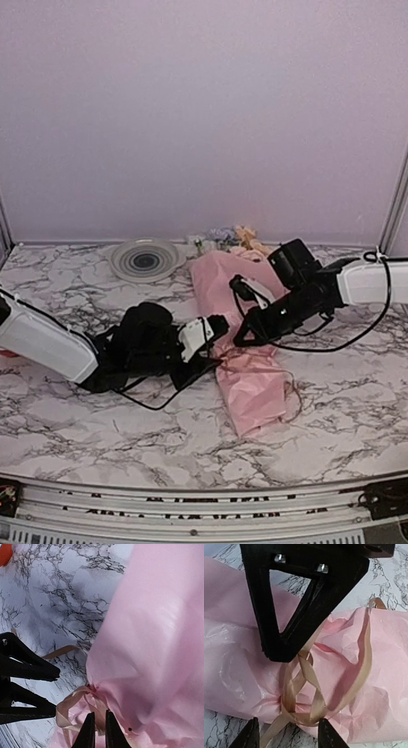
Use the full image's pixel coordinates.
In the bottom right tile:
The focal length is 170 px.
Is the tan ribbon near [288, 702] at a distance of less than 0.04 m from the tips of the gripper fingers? yes
